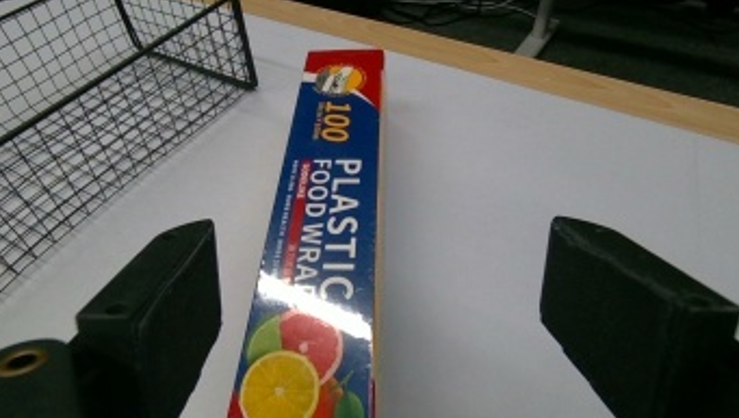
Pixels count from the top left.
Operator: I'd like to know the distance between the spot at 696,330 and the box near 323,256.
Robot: 0.151 meters.
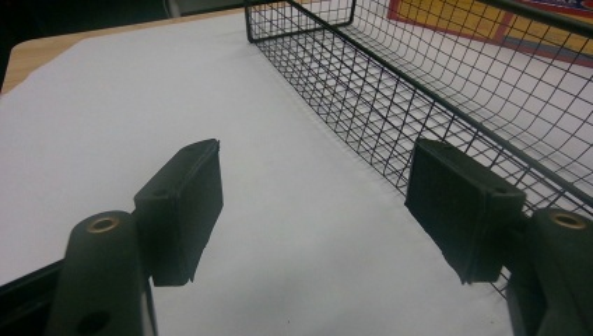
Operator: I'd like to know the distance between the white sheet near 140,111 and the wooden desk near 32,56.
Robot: 0.219 meters.
